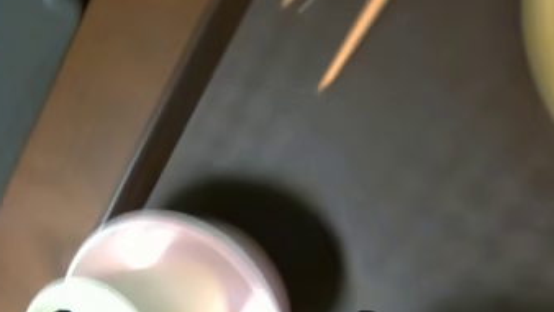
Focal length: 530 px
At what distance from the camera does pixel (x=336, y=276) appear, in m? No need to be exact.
0.27 m

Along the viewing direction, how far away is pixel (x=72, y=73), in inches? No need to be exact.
12 in

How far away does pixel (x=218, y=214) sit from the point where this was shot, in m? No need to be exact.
0.28 m

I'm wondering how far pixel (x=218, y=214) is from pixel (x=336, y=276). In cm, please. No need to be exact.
7 cm

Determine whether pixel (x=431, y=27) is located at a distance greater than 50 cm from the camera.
Nope

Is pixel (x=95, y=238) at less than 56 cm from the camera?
Yep

